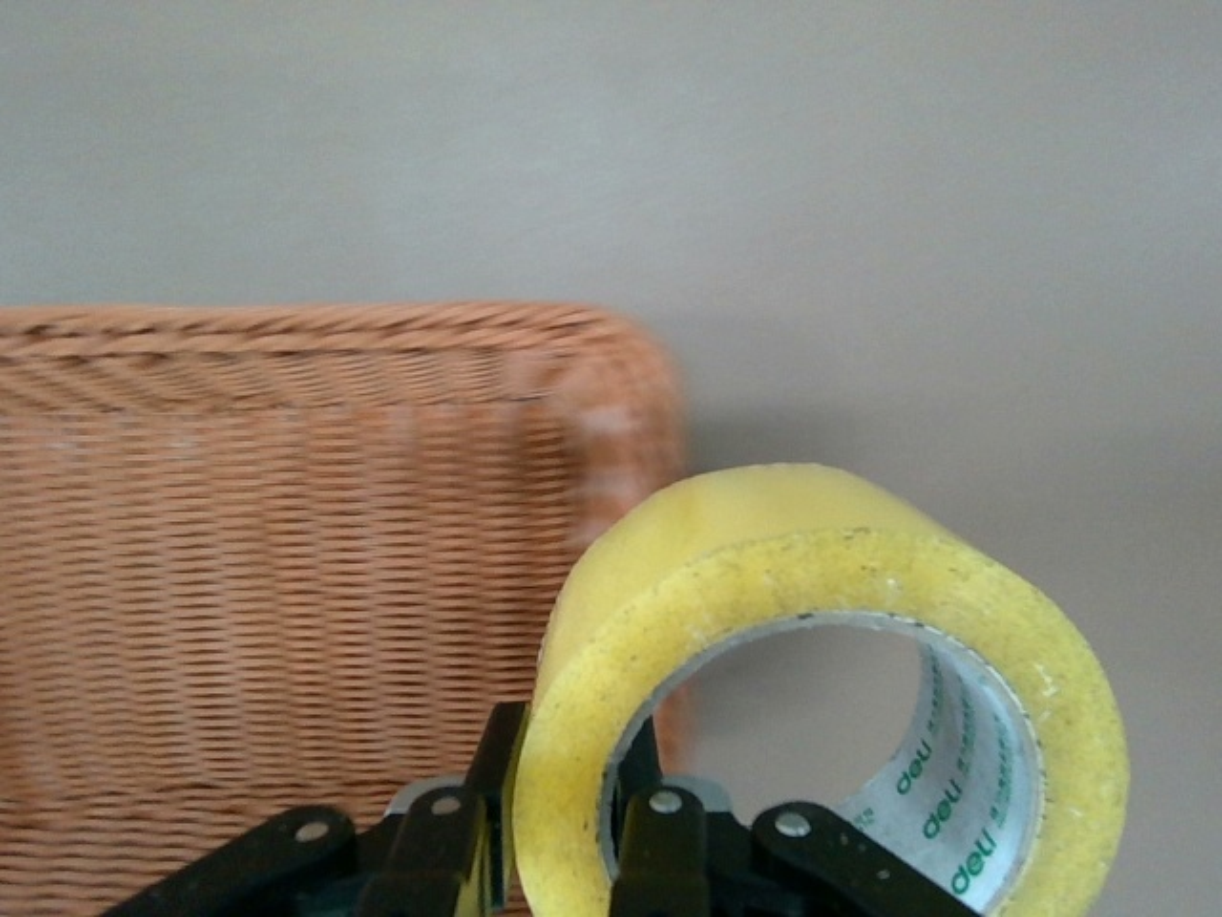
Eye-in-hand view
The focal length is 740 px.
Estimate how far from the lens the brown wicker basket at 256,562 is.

30.7 cm.

